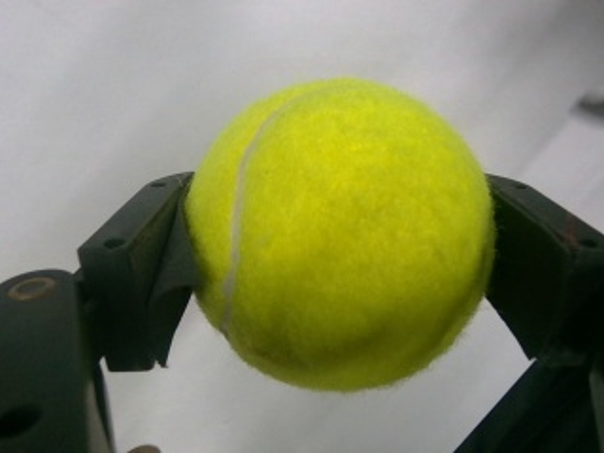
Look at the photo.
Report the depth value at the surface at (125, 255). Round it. 7 cm.
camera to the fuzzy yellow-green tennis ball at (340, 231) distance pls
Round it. 7 cm.
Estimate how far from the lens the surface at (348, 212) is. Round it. 7 cm.
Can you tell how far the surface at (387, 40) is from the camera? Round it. 18 cm.
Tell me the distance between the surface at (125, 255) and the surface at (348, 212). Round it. 4 cm.
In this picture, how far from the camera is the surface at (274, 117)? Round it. 8 cm.
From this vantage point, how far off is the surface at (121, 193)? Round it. 18 cm.
